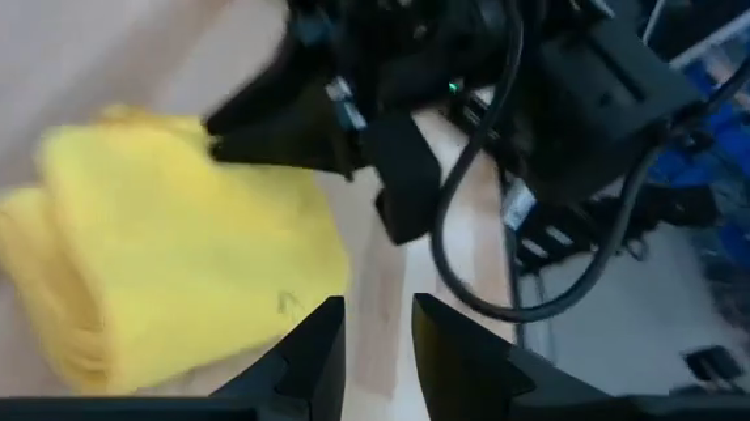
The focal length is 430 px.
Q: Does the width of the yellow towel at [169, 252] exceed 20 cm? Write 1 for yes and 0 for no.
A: 0
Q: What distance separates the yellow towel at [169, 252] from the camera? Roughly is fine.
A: Approximately 0.20 m.
